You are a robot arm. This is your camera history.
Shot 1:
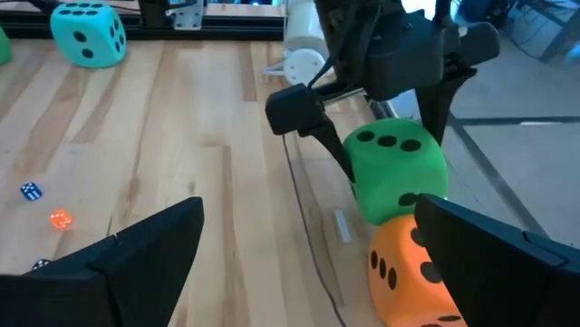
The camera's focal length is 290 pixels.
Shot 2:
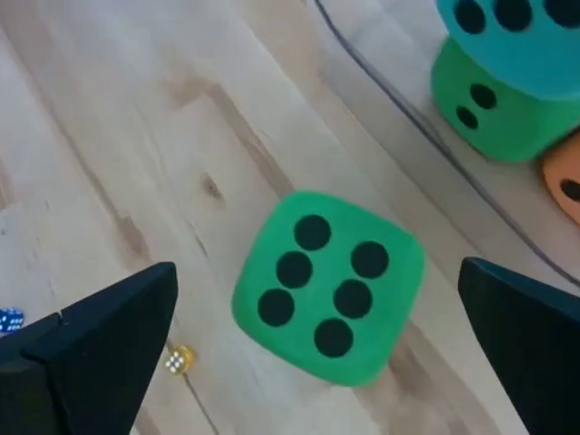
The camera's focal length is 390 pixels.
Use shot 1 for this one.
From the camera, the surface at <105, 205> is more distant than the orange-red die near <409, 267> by 10.3 cm.
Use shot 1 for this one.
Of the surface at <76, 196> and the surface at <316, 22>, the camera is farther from the surface at <316, 22>.
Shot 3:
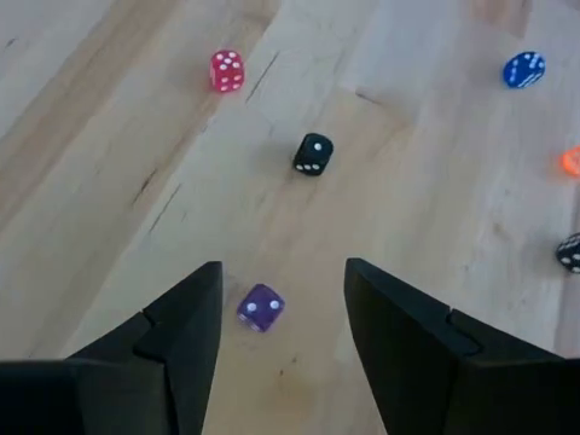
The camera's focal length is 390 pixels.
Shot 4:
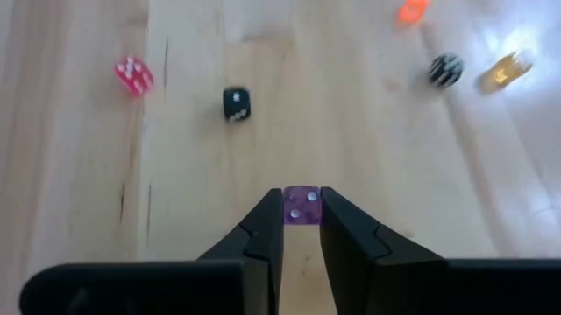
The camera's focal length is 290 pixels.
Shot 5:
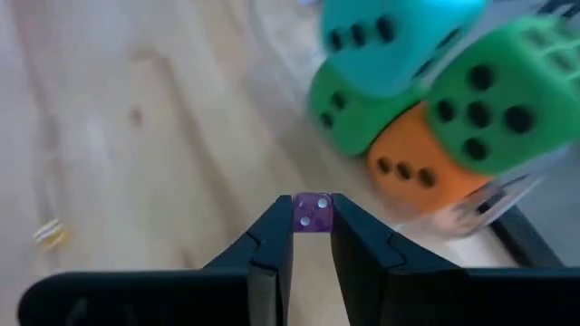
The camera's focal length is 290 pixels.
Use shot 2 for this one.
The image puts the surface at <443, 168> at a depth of 26.1 cm.
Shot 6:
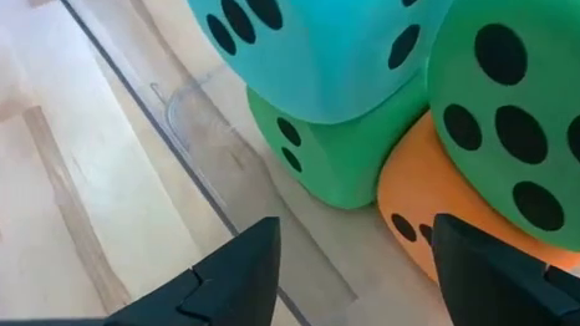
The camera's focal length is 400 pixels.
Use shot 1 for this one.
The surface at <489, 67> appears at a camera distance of 240.7 cm.
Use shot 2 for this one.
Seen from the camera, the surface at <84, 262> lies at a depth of 28.3 cm.
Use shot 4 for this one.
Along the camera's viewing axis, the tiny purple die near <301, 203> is 10.1 cm out.
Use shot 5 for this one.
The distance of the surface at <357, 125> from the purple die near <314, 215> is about 17.0 cm.
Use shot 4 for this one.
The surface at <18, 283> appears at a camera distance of 12.0 cm.
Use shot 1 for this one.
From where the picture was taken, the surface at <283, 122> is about 23.4 cm away.
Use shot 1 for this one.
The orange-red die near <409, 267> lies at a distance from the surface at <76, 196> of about 35.1 cm.
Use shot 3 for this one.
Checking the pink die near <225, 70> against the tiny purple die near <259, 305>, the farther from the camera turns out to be the pink die.
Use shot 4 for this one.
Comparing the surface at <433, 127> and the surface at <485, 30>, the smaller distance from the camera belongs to the surface at <433, 127>.
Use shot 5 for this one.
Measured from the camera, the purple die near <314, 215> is 10.1 cm away.
